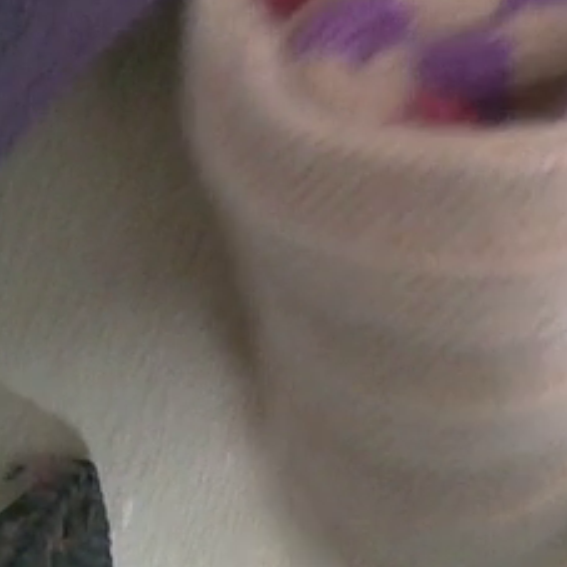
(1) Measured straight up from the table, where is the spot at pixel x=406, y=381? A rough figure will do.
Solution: 25 mm.
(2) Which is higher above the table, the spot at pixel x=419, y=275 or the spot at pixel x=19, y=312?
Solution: The spot at pixel x=419, y=275.
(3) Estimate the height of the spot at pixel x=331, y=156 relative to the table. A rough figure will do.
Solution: 21 mm.
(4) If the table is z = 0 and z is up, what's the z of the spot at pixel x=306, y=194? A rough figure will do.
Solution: 19 mm.
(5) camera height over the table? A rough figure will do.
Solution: 79 mm.
